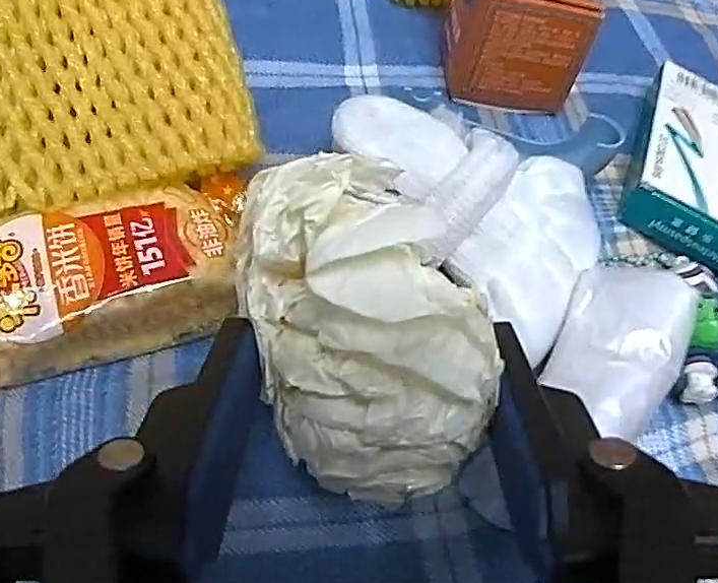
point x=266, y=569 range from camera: 13.2cm.
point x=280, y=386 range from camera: 11.7cm.
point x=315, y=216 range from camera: 10.9cm.
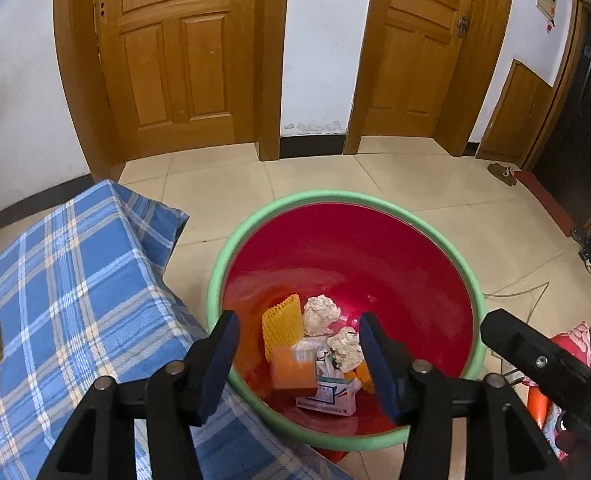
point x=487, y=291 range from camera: 83.6cm.
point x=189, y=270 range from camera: 84.0cm.
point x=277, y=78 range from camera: 96.8cm.
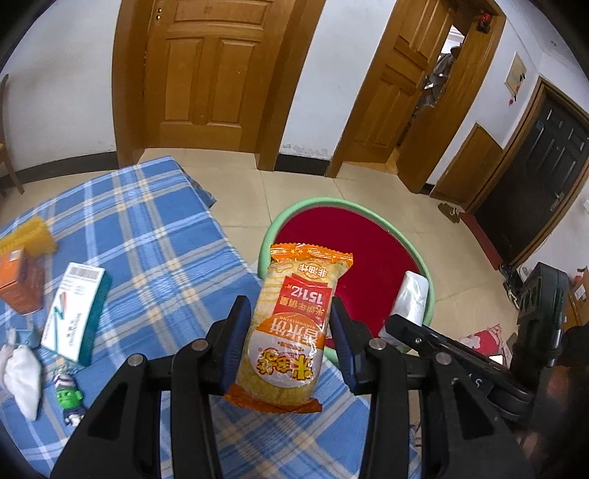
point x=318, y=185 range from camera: 138.2cm.
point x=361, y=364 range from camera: 7.0cm.
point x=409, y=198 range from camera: 167.8cm.
